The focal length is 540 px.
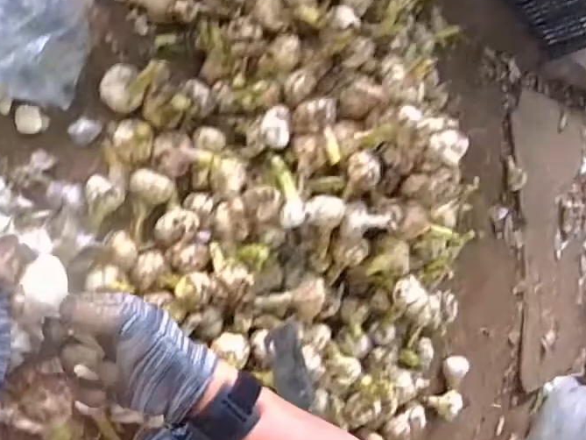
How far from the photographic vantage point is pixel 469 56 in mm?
1111

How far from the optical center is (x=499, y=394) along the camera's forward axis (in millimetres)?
1123

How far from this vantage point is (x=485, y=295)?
109.3cm

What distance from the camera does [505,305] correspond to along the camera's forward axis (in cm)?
112.9

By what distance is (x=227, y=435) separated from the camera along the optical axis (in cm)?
36.0

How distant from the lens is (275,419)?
1.181ft

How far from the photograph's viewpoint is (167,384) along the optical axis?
0.349 m

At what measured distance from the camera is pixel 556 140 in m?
1.345
